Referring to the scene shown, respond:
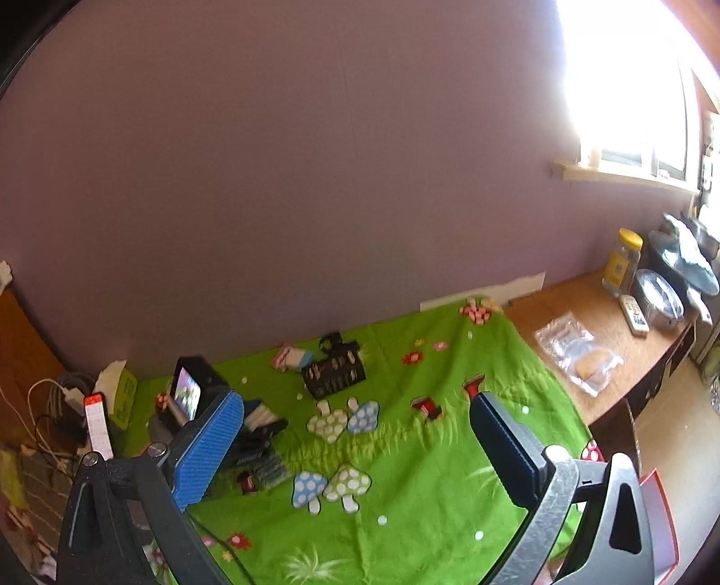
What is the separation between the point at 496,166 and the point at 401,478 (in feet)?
1.430

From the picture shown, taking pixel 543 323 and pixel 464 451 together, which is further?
pixel 543 323

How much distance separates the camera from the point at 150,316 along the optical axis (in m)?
0.371

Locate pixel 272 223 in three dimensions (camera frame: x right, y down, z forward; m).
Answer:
(-0.106, -0.113, 0.336)

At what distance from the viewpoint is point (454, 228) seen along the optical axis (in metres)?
0.390

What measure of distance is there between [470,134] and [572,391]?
0.410m

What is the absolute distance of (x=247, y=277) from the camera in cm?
37.6

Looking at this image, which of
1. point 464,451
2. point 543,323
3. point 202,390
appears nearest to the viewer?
point 202,390

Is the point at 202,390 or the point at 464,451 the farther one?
the point at 464,451

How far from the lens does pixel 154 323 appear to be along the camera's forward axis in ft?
1.248

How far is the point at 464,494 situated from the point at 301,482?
7.34 inches

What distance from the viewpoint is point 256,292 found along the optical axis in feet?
1.290

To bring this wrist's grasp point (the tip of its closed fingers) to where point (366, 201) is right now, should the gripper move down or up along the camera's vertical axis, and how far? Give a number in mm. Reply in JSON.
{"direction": "up", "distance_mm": 178}

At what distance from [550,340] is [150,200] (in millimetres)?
651

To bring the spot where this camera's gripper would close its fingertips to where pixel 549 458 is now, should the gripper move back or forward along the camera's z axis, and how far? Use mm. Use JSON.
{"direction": "back", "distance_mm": 70}

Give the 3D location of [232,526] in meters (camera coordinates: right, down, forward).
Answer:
(-0.146, 0.258, 0.233)

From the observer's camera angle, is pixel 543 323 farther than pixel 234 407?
Yes

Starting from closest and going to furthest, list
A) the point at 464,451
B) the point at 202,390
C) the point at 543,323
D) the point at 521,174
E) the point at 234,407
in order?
the point at 234,407
the point at 202,390
the point at 464,451
the point at 521,174
the point at 543,323

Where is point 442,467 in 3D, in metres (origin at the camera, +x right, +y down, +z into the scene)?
(0.098, 0.177, 0.266)

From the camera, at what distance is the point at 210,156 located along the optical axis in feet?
0.853

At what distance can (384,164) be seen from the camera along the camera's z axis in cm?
31.3

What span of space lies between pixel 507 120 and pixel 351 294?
14.44 inches

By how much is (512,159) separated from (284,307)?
0.425m

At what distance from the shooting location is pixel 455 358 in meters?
0.379

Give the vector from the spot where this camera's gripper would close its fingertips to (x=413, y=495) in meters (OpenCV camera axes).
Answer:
(0.062, 0.163, 0.119)

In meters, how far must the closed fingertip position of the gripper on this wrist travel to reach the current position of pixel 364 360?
0.288

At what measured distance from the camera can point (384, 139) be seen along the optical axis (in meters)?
0.293
